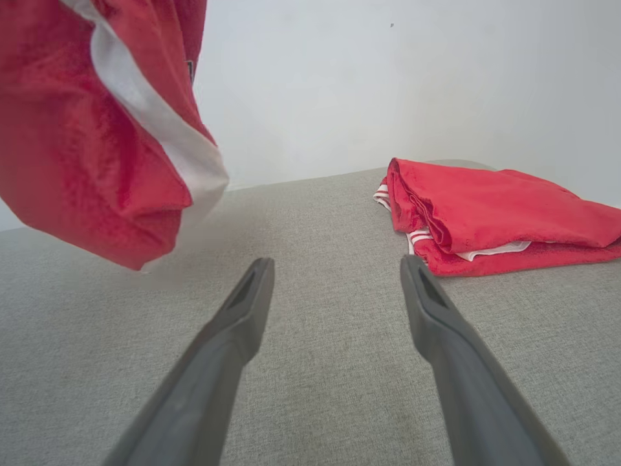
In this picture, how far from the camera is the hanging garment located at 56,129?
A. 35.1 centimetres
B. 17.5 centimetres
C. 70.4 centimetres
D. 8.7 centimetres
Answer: B.
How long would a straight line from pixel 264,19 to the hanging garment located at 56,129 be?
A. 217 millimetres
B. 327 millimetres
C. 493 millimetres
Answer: C.
